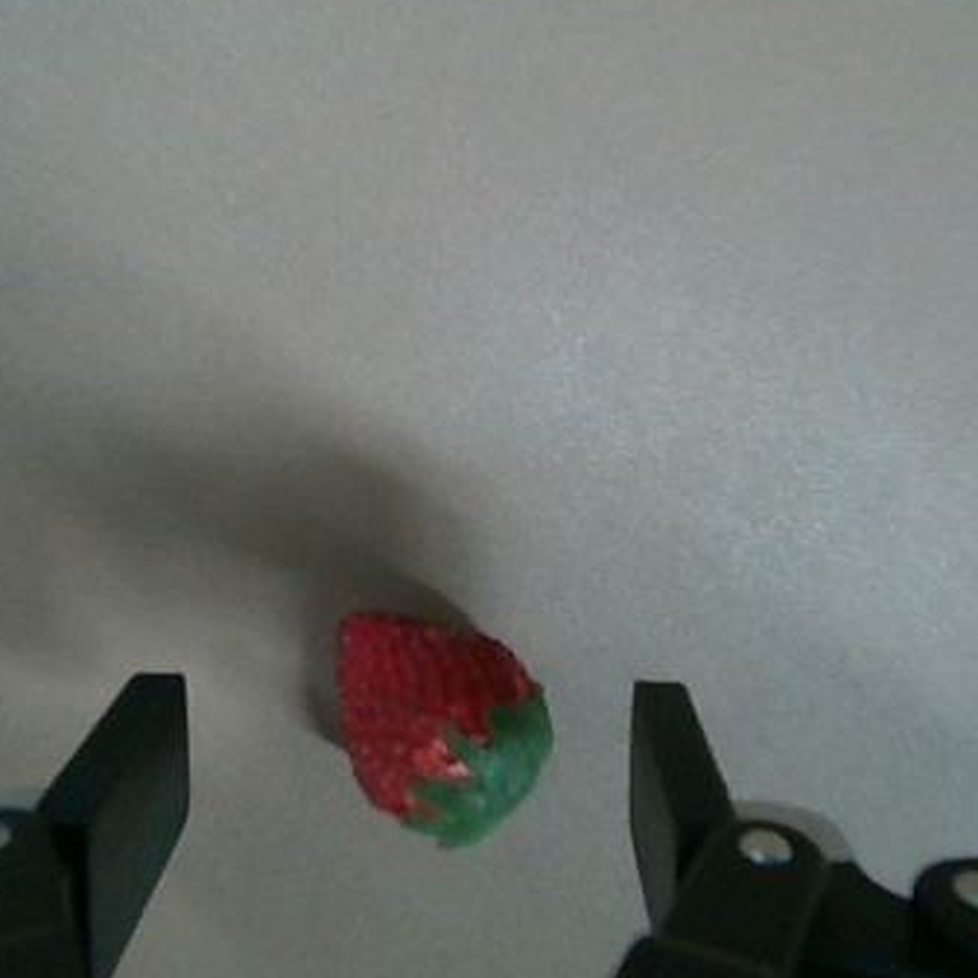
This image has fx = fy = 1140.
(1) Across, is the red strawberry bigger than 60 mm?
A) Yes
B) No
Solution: B)
